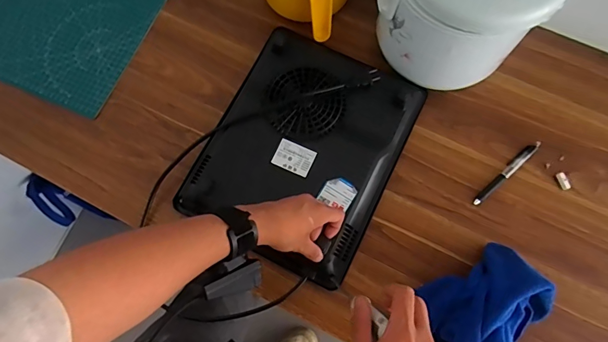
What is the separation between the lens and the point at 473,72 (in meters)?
0.597

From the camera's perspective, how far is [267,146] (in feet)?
1.922

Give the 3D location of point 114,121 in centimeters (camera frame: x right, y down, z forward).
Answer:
(-31.1, -8.1, 66.1)

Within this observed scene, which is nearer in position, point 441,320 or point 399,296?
point 399,296

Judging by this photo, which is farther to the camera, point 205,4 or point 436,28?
point 205,4

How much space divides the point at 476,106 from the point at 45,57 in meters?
0.738

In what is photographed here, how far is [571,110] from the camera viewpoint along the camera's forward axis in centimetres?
65.8

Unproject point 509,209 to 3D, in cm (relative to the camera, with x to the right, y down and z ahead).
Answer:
(31.2, 5.8, 61.1)

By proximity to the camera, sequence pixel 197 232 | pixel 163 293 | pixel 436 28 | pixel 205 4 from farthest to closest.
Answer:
pixel 205 4, pixel 436 28, pixel 197 232, pixel 163 293

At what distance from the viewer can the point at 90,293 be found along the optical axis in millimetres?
272

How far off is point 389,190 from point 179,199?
0.317 m

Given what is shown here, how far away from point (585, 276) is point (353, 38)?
1.711 feet

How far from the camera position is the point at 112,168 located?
0.632 metres

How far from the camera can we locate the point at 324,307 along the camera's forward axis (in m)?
0.569

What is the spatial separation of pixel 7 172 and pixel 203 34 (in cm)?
69.6

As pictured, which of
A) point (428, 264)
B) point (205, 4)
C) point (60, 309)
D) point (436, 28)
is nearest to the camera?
point (60, 309)

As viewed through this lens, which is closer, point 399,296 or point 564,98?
point 399,296

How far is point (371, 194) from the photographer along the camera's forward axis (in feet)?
1.936

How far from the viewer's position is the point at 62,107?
66.7 centimetres

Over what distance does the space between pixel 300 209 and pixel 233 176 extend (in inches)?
5.60

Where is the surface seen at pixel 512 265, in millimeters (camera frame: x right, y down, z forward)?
(277, 125, 534)

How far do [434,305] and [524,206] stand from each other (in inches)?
8.61

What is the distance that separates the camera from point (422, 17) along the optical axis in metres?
0.514
